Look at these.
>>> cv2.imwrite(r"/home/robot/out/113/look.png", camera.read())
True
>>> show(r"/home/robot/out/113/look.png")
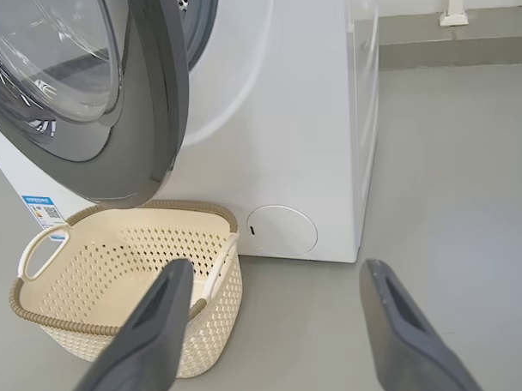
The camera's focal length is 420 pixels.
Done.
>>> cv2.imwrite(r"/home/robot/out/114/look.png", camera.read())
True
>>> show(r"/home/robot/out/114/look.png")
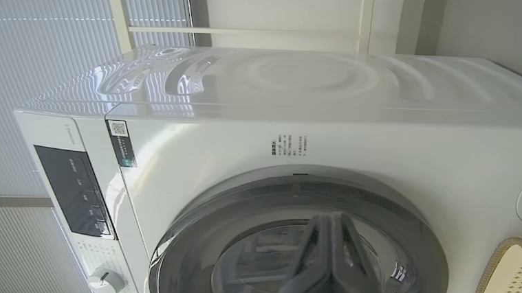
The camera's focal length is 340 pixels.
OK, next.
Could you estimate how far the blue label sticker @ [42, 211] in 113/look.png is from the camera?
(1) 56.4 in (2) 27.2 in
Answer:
2
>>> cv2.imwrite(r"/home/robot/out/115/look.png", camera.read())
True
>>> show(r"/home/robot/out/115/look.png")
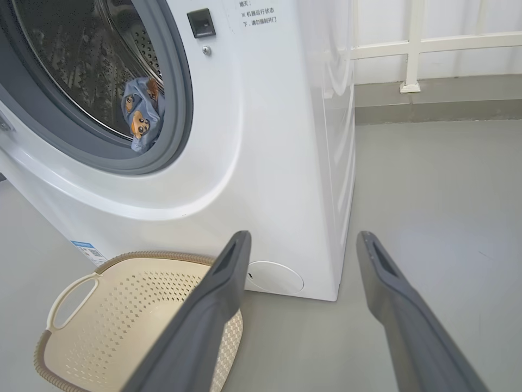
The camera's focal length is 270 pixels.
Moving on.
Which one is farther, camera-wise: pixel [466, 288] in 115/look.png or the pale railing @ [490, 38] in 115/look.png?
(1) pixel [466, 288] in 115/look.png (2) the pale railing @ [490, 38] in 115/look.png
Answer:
2
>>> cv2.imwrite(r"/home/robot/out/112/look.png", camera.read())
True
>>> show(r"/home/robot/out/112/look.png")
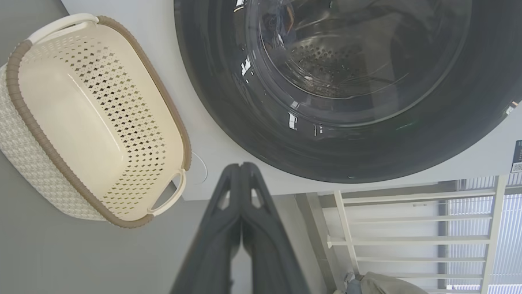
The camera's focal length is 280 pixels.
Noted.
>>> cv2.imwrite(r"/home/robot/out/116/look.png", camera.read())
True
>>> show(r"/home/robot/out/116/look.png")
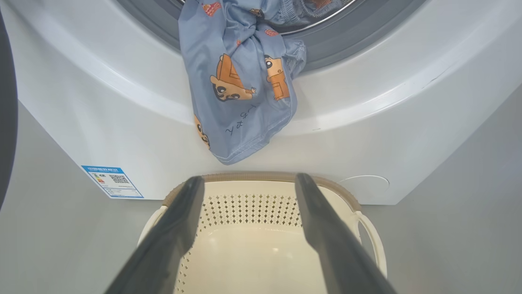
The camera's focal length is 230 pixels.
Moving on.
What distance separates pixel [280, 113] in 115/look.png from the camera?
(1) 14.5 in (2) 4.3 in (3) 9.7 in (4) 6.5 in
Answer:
3
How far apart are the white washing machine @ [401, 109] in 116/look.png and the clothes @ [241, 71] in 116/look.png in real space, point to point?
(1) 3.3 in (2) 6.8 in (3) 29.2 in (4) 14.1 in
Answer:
2
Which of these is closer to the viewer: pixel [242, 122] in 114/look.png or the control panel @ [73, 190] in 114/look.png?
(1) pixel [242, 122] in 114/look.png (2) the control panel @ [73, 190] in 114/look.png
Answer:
1
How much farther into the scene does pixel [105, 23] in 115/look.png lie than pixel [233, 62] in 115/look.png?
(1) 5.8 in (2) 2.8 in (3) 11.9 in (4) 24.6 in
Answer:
3
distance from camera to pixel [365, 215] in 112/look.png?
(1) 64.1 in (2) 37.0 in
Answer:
1
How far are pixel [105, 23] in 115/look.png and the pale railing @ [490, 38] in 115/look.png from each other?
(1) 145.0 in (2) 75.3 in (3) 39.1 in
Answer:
3
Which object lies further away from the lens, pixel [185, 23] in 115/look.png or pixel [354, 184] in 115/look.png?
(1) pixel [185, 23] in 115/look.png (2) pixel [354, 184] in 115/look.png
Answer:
2
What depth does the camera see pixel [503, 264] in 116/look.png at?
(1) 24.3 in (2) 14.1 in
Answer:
2
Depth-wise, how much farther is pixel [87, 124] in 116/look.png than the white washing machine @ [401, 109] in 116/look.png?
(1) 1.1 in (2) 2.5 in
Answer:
2
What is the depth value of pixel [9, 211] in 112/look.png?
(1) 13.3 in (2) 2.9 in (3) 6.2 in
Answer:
1
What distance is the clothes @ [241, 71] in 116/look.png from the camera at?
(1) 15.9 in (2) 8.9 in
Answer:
2
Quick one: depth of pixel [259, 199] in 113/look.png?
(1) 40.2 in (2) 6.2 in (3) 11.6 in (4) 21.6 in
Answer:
4
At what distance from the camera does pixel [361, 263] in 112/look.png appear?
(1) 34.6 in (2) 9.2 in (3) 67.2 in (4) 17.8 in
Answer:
3
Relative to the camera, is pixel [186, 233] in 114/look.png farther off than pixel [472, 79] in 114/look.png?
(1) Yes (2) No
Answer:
2
